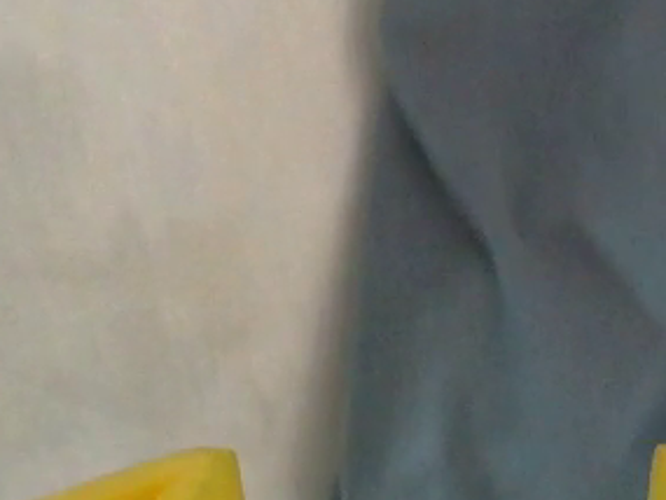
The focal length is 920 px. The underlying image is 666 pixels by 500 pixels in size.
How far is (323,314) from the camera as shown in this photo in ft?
0.586

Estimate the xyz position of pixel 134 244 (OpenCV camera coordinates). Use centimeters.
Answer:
(-3.4, -0.1, 16.6)

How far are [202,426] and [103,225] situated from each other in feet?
0.133

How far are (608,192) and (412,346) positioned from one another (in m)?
0.056

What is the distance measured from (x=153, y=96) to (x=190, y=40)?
0.039 ft

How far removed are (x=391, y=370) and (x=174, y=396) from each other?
0.042 metres

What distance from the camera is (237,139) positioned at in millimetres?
169

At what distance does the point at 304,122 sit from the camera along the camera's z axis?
0.173 m

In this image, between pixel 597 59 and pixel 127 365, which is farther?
pixel 597 59

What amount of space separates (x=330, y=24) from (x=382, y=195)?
3.4 cm

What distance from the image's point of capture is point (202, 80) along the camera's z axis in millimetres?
166

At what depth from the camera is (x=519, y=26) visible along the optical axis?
0.185 meters

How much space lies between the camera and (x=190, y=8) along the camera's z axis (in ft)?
0.536

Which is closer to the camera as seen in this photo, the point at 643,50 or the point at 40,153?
the point at 40,153

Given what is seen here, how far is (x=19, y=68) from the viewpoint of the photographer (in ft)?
0.511

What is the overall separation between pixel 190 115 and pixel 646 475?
0.425 ft

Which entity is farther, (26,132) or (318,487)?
(318,487)

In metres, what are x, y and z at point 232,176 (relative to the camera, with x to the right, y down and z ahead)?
(-0.018, -0.014, 0.170)

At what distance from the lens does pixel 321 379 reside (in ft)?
0.590

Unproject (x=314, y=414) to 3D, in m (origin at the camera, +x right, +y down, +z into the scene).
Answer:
(-0.003, 0.031, 0.180)

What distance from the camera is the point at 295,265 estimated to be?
0.176 meters
